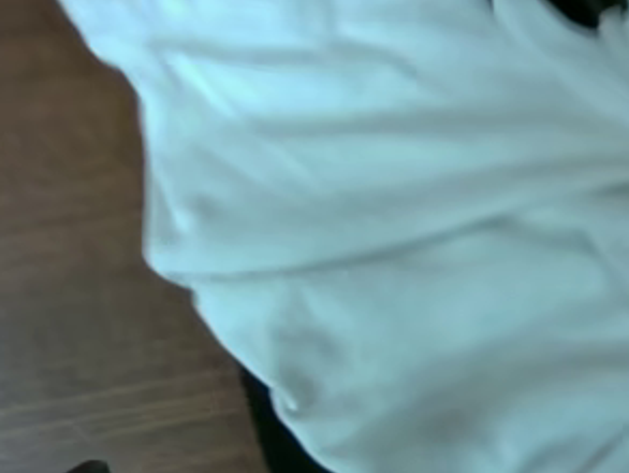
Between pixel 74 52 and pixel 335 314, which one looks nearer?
pixel 335 314

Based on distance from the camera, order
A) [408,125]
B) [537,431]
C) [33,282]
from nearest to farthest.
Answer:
1. [537,431]
2. [408,125]
3. [33,282]

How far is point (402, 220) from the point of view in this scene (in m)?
0.157

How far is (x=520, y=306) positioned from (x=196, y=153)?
8.5 centimetres

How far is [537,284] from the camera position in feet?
0.499

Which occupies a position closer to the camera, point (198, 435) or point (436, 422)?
point (436, 422)

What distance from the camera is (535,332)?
15.1cm

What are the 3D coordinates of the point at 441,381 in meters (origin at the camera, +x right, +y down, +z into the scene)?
(0.028, 0.032, 0.151)

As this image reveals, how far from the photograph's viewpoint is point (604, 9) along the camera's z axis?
168mm

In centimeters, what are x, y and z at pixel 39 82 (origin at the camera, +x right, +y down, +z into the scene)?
(-7.4, -4.2, 20.2)

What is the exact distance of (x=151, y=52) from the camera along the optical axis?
181mm

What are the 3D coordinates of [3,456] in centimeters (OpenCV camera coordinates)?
(-7.5, 5.4, 18.0)

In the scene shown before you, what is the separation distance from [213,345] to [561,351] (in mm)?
85

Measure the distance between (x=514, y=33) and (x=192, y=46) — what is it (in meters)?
0.080

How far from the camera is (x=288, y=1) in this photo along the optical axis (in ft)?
0.579

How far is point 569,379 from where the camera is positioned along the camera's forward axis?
0.145 meters

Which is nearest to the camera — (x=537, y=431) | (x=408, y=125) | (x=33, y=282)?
(x=537, y=431)

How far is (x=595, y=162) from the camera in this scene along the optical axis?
155mm

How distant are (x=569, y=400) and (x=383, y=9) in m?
0.104

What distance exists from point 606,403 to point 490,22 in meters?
0.096

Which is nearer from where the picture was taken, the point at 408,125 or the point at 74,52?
the point at 408,125

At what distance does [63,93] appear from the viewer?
0.200m

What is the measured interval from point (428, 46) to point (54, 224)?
10.7 cm
